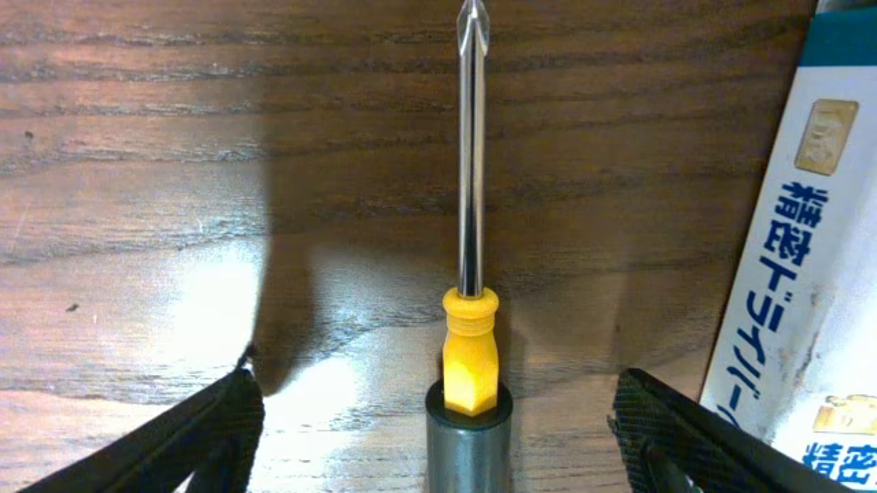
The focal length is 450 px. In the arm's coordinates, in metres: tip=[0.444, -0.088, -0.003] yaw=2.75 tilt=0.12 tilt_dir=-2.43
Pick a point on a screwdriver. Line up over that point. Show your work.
Screwdriver: pixel (467, 397)
Where the gripper would land: (433, 407)
Offset right in the image ~ 0.005 m
Offset up in the image ~ 0.008 m
Image right, in the arm's axes = (cos(yaw), sin(yaw)) = (cos(2.75), sin(2.75)) = (-0.924, 0.382)
Image up, in the arm's axes = (-sin(yaw), cos(yaw)) = (-0.382, -0.924)
Move = offset right * image right + offset up * image up = 0.005 * (-0.924, 0.382) + 0.008 * (-0.382, -0.924) = (-0.008, -0.005) m
New position = tip + move = (0.444, -0.088) + (-0.008, -0.005) = (0.436, -0.093) m
Length of the move = sqrt((-0.008)**2 + (-0.005)**2) = 0.009 m
Lined up already (within 0.02 m)? 0.009 < 0.02, so yes
